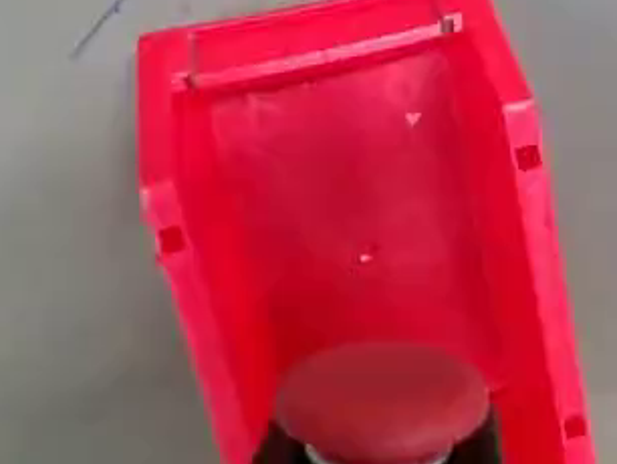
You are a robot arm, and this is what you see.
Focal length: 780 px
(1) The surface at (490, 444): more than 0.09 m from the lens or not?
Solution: Yes.
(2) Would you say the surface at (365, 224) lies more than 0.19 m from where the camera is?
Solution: Yes.
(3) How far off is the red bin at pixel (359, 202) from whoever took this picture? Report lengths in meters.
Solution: 0.275 m.
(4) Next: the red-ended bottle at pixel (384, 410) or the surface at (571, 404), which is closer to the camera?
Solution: The red-ended bottle at pixel (384, 410).
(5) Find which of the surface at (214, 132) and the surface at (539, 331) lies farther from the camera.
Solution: The surface at (214, 132).
